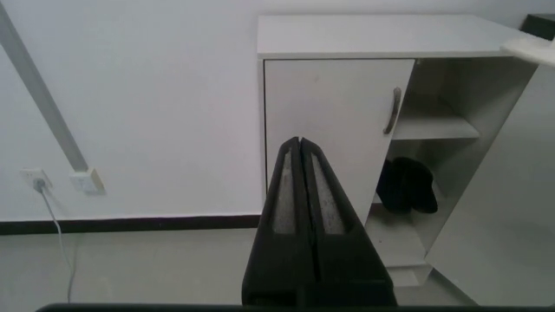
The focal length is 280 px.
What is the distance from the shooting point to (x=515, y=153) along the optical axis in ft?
1.777

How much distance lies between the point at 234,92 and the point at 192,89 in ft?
0.352

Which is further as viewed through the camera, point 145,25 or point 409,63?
point 145,25

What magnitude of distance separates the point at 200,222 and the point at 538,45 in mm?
975

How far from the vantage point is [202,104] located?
750 millimetres

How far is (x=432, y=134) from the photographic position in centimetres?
61.5

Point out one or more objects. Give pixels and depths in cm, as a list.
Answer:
- cabinet [381,35]: 48.6 cm
- shelf [434,128]: 62.1 cm

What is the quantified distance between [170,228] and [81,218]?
0.303 metres

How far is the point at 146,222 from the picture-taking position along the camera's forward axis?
1005mm

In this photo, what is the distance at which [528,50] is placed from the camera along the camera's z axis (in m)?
0.440

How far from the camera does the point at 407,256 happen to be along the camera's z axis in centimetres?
84.0

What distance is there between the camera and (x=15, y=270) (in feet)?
3.069

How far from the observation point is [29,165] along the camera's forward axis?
2.780ft

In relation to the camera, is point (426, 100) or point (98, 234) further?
point (98, 234)

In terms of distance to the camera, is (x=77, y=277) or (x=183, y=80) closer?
(x=183, y=80)

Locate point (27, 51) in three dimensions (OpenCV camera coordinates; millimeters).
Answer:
(-569, -245, 650)

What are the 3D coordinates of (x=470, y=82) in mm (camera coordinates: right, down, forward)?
(440, -173, 645)

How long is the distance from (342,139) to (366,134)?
4.2cm
